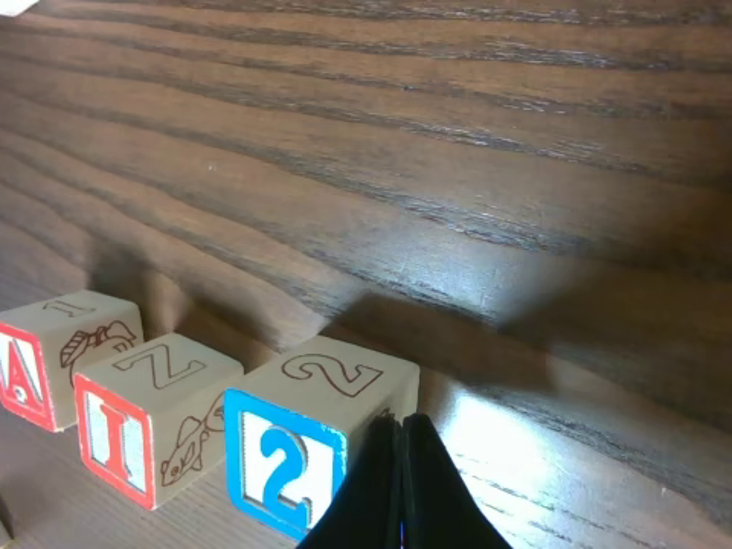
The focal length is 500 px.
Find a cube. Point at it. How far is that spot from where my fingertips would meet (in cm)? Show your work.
Where the fingertips would meet: pixel (394, 454), depth: about 9.5 cm
Cube: pixel (302, 406), depth: about 9.2 cm
Ahead = object depth - fingertip depth = 9.2 - 9.5 = -0.3 cm
Right of the fingertips: about -1.7 cm
Down from the fingertips: about -1.0 cm
Total distance = sqrt(ahead^2 + right^2 + down^2) = sqrt((-0.3)^2 + (-1.7)^2 + (-1.0)^2) = 2.0 cm
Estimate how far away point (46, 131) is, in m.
0.157
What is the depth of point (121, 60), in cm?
13.3
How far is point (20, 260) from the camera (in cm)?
18.4
